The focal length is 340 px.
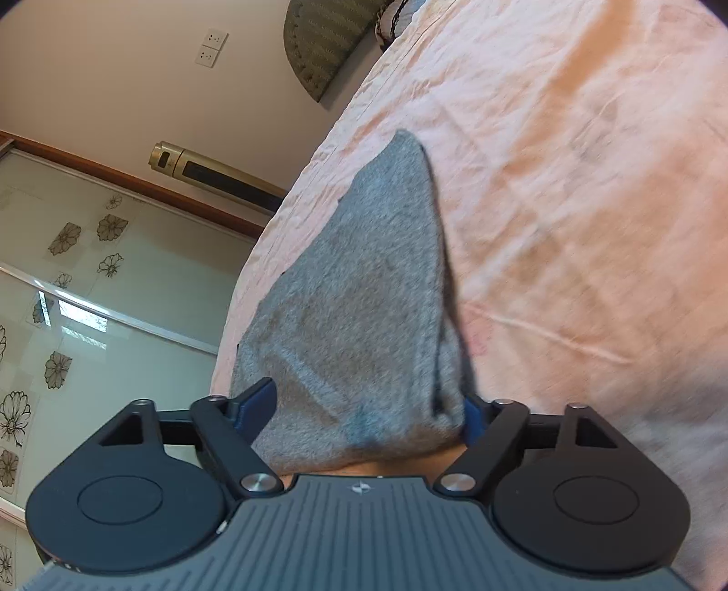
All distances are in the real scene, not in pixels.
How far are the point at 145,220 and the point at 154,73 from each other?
2.275 ft

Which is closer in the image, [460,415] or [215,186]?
[460,415]

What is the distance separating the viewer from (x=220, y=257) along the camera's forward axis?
148.1 centimetres

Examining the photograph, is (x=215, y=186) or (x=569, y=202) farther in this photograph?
(x=215, y=186)

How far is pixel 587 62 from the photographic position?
0.371 ft

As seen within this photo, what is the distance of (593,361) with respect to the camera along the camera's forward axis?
95mm

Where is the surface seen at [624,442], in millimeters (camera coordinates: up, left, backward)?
(-36, -68, -62)

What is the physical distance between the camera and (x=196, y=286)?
4.252ft

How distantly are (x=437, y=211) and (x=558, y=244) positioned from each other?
8.2cm

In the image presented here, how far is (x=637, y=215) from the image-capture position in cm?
8.8

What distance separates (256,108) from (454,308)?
140.8 cm

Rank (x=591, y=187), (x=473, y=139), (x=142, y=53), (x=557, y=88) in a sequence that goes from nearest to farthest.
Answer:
(x=591, y=187), (x=557, y=88), (x=473, y=139), (x=142, y=53)

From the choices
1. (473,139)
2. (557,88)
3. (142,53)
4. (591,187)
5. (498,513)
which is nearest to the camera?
(498,513)

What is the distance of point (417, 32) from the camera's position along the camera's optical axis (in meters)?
0.38

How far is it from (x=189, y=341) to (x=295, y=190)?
2.387ft

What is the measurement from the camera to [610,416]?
83 mm

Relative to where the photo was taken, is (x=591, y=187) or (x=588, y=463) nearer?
(x=588, y=463)

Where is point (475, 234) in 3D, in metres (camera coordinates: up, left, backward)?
(0.037, -0.062, -0.171)

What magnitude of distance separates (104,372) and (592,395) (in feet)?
3.82

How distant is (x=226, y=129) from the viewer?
1.25 metres

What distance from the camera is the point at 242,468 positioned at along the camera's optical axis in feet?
0.20

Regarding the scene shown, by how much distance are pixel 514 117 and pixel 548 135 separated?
0.114ft

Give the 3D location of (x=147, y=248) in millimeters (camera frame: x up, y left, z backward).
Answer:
(242, 921, -1248)
